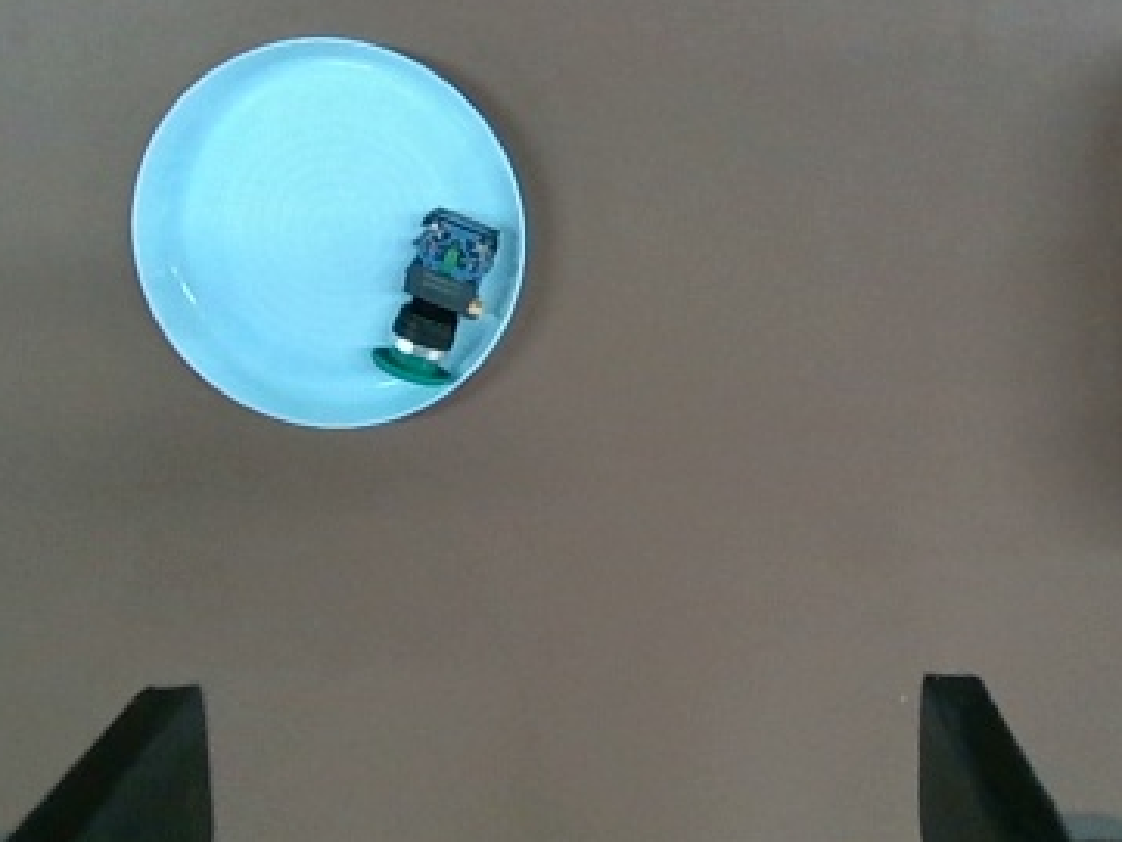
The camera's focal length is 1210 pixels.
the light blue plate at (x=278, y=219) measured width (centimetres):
18
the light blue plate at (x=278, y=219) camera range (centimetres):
57
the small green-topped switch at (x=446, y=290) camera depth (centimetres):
55
